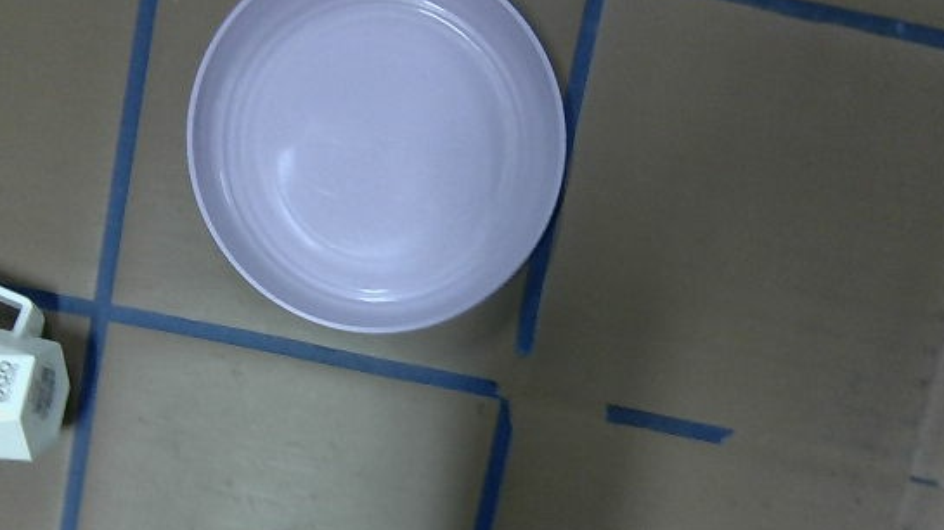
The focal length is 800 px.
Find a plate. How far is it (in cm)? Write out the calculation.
Location: (378, 111)
Opposite edges: (187, 139), (563, 139)
Size in the image = 563 - 187 = 376 px
True size: about 20.0 cm
Distance from the camera = focal length * true size / size in the image = 800 * 20.0 / 376 = 42.6 cm
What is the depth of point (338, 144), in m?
0.443
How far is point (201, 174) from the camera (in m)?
0.429
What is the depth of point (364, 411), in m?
0.467
